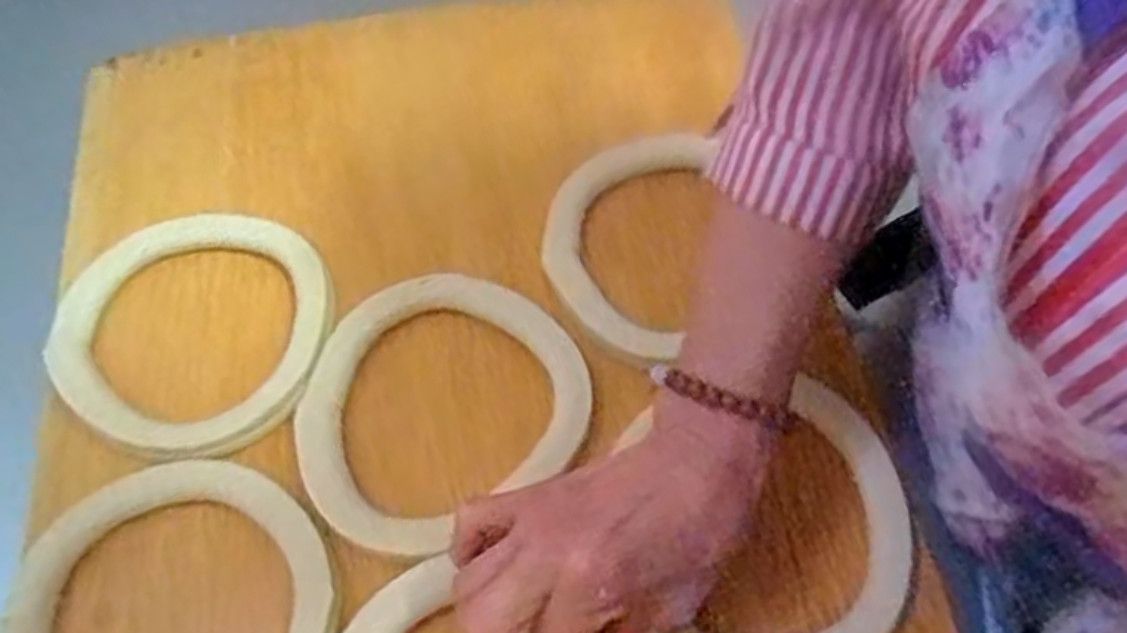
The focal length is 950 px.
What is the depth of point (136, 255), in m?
0.497
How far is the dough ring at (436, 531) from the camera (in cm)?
47.7
